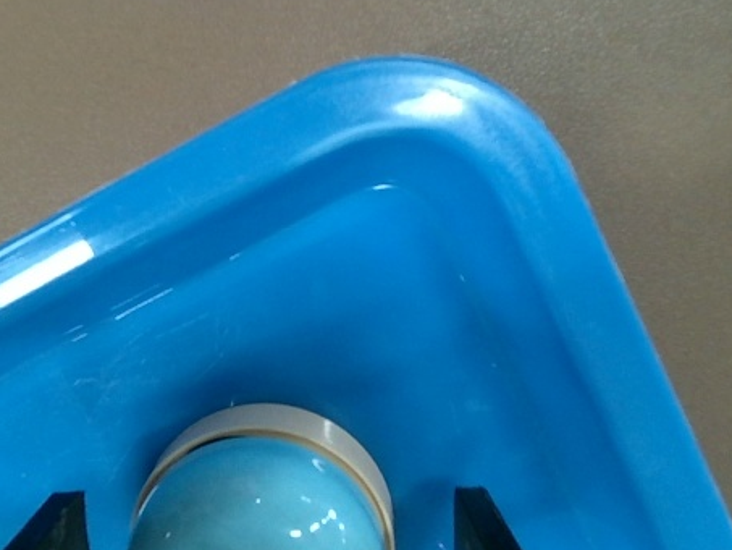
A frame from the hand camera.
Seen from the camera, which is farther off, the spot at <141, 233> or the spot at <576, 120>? the spot at <576, 120>
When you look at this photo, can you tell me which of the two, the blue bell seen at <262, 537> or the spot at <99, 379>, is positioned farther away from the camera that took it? the spot at <99, 379>
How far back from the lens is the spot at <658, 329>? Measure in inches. 6.2 in
